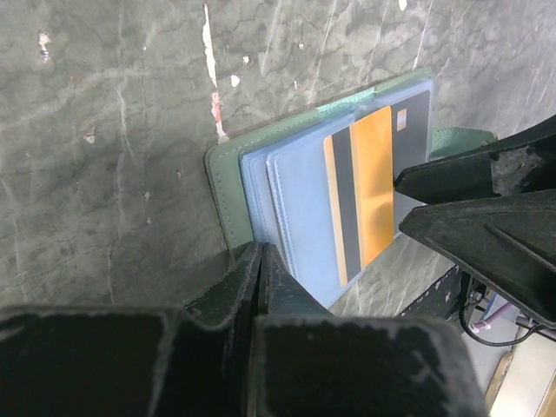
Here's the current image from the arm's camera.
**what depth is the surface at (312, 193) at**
Approximately 153 mm

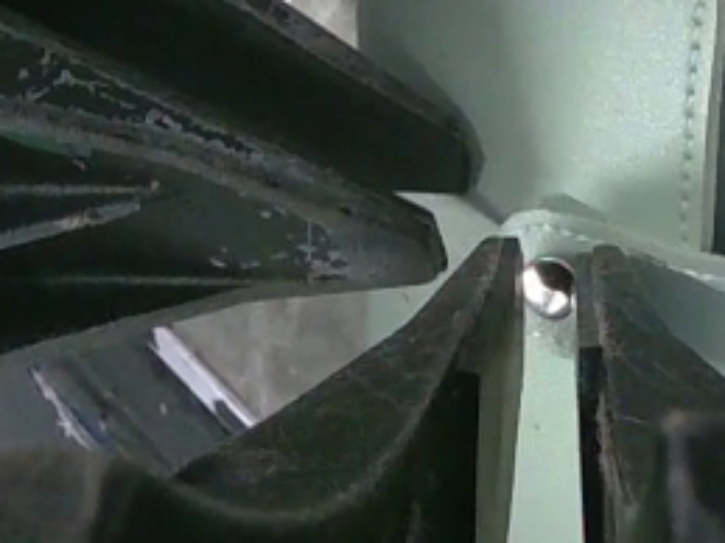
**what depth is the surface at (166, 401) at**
Approximately 330 mm

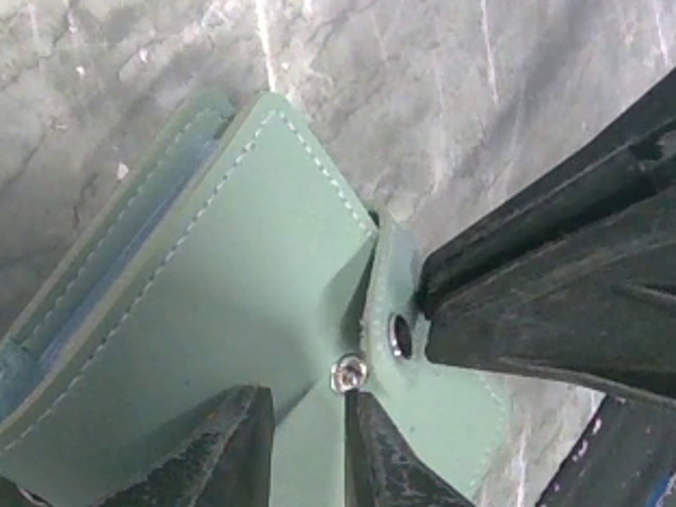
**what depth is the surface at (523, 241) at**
Approximately 162 mm

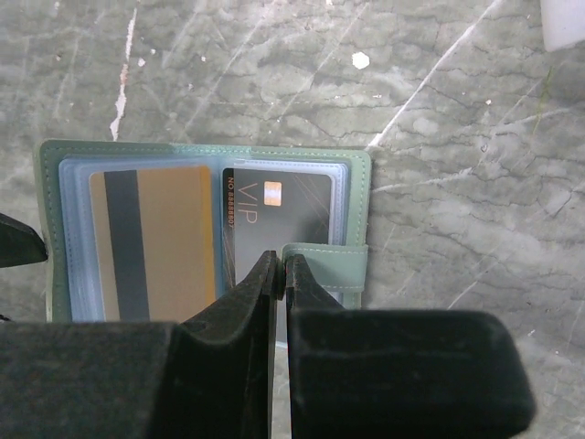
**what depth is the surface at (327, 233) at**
Approximately 166 mm

